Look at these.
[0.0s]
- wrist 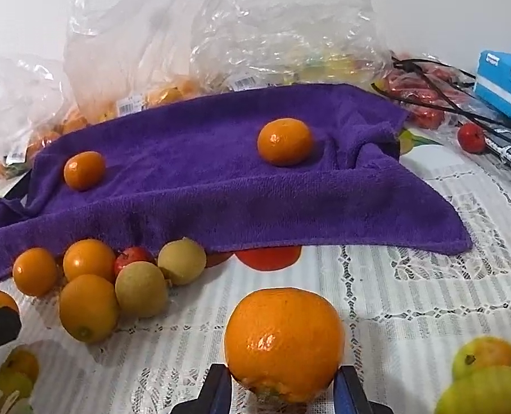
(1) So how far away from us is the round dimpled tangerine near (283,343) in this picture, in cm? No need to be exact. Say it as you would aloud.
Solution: Ten centimetres.
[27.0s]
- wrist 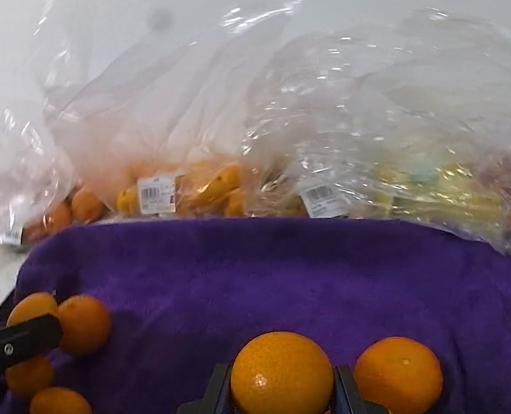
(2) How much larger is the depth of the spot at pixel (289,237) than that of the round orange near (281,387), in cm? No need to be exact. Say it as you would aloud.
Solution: Fifteen centimetres.
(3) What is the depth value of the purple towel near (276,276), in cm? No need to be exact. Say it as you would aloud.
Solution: Twenty-three centimetres.
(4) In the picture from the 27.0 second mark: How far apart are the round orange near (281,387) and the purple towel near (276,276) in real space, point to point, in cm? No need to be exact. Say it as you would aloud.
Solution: Fourteen centimetres.
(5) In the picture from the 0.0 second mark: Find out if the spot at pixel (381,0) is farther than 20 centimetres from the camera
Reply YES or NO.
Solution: YES.
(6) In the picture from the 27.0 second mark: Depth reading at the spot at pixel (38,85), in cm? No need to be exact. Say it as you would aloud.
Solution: Forty-four centimetres.
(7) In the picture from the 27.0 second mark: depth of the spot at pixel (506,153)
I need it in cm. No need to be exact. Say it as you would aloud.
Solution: Sixteen centimetres.
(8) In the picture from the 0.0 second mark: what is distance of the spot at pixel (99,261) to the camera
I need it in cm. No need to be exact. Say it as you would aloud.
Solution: Eighteen centimetres.
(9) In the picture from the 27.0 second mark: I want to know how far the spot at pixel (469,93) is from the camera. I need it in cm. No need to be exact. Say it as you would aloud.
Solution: Fifteen centimetres.
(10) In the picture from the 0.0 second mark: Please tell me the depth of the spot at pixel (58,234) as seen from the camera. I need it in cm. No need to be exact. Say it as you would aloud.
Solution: Twenty centimetres.
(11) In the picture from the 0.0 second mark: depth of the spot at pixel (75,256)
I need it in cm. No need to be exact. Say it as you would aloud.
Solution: Eighteen centimetres.
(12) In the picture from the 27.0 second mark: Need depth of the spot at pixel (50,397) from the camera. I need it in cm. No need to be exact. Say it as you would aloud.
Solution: Thirteen centimetres.
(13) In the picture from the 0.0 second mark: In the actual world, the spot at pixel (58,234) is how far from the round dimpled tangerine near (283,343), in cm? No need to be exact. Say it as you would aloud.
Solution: Eighteen centimetres.
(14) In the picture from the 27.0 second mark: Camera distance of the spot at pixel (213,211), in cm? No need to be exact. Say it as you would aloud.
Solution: Thirty-one centimetres.
